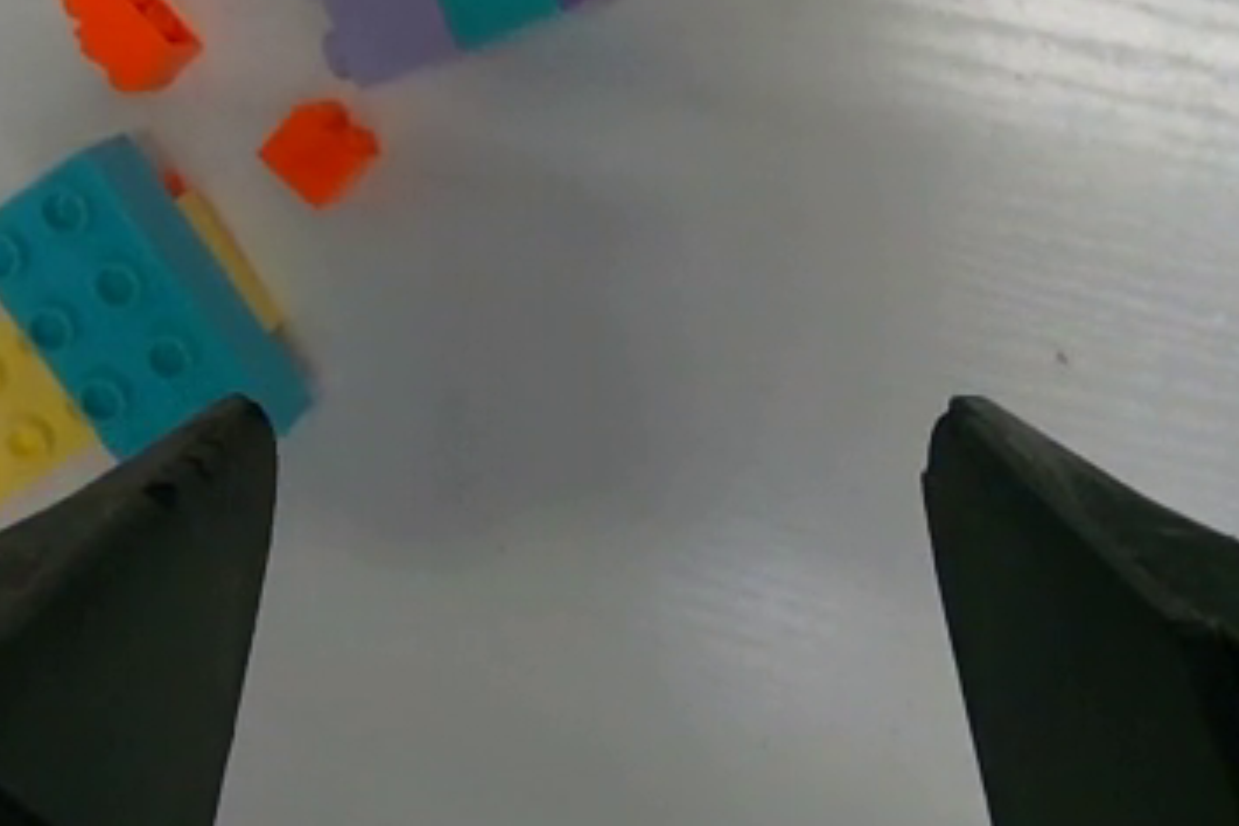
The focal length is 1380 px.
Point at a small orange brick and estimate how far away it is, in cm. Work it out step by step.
Location: (323, 148)
Opposite edges: (285, 183), (352, 116)
Size in the image = sqrt((352 - 285)**2 + (183 - 116)**2) = 95 px
Actual size ~ 1.8 cm
Distance = focal length * actual size / size in the image = 1380 * 1.8 / 95 = 26.1 cm
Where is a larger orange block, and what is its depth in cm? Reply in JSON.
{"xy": [127, 26], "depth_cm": 25.5}
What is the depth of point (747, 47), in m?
0.25
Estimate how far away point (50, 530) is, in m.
0.10
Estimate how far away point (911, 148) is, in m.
0.25
